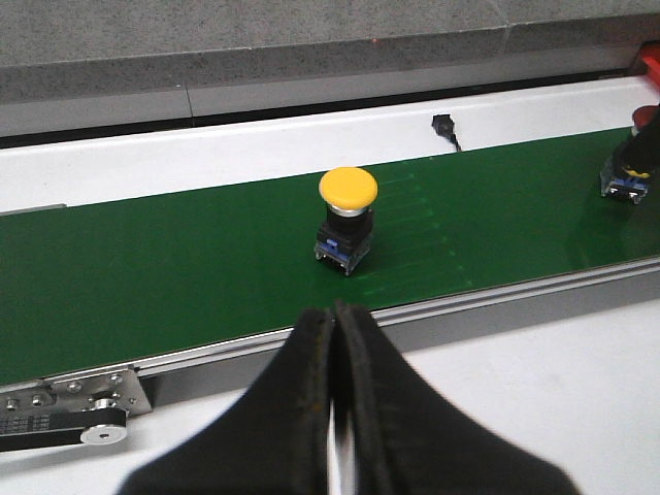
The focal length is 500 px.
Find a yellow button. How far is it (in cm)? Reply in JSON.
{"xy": [349, 188], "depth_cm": 31.7}
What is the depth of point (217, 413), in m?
0.37
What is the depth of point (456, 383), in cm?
39.6
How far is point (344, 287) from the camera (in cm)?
36.6
